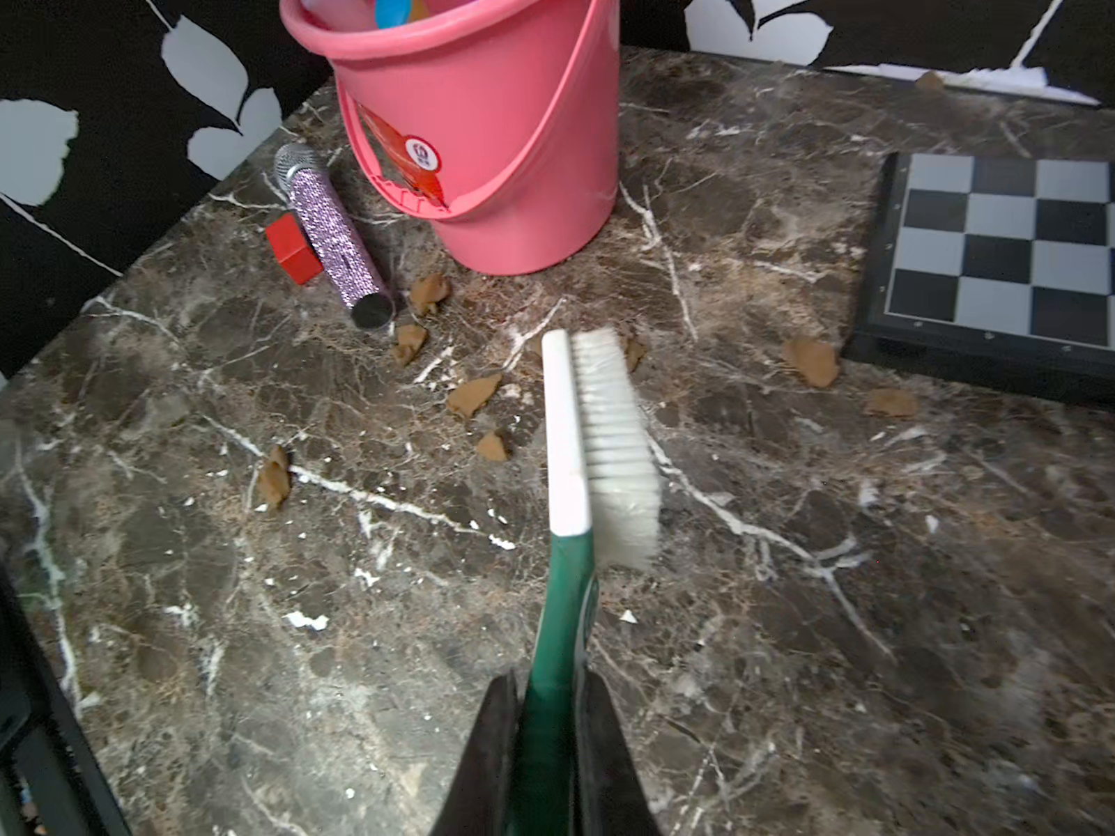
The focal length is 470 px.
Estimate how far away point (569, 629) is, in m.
0.095
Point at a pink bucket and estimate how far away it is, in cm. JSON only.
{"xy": [483, 91], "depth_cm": 24.9}
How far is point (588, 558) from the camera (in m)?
0.105
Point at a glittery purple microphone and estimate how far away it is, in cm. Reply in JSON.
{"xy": [302, 172], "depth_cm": 44.5}
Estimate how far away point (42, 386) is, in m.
0.469
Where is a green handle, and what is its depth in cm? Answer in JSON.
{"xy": [543, 761], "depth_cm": 7.7}
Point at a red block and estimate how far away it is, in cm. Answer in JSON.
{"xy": [297, 259], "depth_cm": 42.6}
